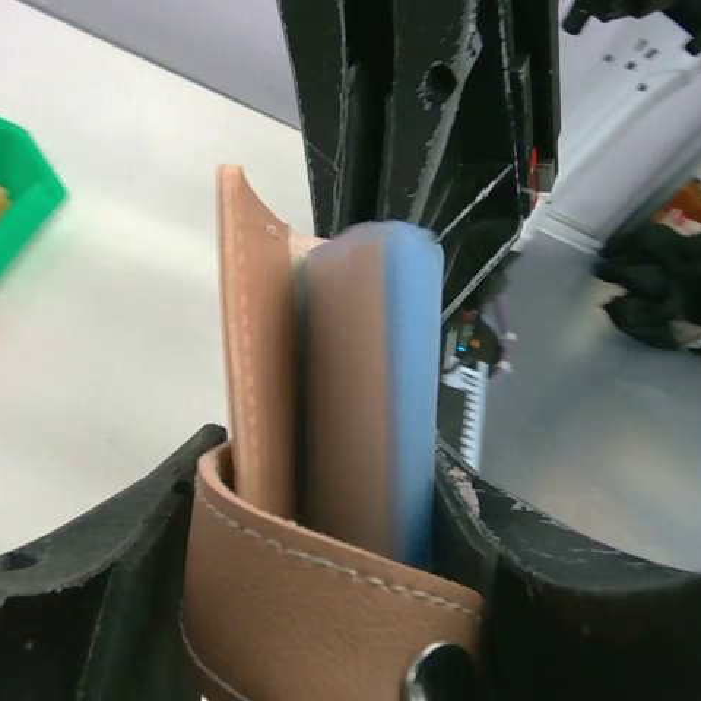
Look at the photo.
Query: Distance between end-effector fingertips and the card holder at [313, 619], in cm? Tell me briefly.
Result: The gap from the gripper tips to the card holder at [313, 619] is around 7.3 centimeters.
